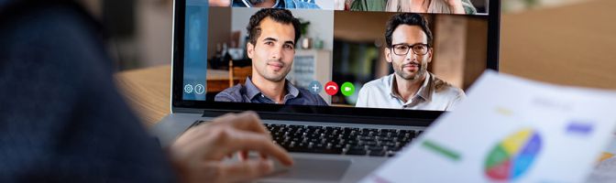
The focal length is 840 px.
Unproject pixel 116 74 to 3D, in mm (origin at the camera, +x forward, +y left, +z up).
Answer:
(489, 112, 10)

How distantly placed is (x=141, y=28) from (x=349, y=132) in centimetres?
274

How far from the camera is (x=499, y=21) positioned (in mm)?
1210

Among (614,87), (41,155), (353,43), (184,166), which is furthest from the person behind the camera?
(614,87)

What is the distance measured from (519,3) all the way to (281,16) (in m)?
1.58

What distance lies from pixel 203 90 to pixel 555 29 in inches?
46.2

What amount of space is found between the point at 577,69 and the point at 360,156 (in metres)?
0.92

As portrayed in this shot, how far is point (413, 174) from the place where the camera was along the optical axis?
2.15 ft

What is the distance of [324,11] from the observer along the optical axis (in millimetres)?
1219

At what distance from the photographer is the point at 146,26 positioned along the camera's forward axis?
3.78 metres

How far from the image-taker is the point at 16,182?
1.36ft

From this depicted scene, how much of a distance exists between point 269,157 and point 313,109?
1.23ft

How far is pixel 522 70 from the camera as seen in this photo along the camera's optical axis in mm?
1754

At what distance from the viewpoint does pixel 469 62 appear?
1.20 meters

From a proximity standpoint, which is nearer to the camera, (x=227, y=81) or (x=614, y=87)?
(x=227, y=81)

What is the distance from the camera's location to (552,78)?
1690 millimetres

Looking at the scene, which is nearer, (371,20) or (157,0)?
(371,20)

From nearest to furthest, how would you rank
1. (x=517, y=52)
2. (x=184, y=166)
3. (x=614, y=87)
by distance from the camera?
(x=184, y=166) < (x=614, y=87) < (x=517, y=52)

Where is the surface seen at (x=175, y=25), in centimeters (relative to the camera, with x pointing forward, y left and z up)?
(124, 20, 10)

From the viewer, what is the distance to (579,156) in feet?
1.94

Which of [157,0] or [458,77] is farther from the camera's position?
[157,0]

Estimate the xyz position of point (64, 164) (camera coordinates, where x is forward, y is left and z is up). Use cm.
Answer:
(41, 12, -4)

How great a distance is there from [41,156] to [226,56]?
2.71ft
